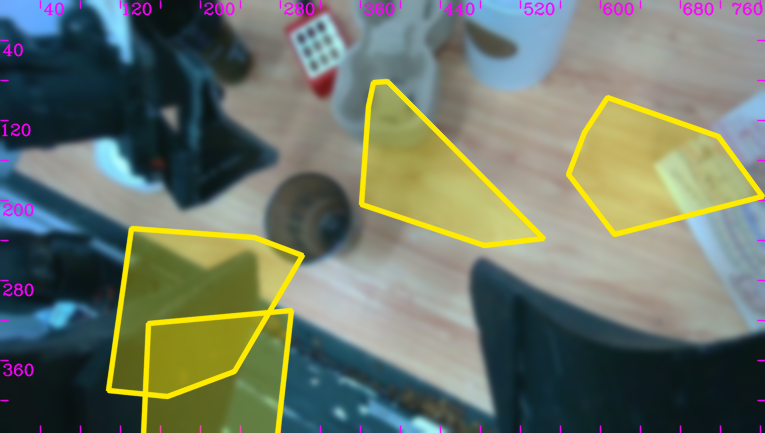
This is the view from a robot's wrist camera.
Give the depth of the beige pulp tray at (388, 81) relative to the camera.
Close to 43.4 cm.
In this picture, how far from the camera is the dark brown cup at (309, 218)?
It's roughly 44.6 cm from the lens.
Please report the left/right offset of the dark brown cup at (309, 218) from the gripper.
Best guess: 7.5 cm to the left.
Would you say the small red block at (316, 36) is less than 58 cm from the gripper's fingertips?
Yes
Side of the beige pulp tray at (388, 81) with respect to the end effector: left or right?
Pretty sure it's right.
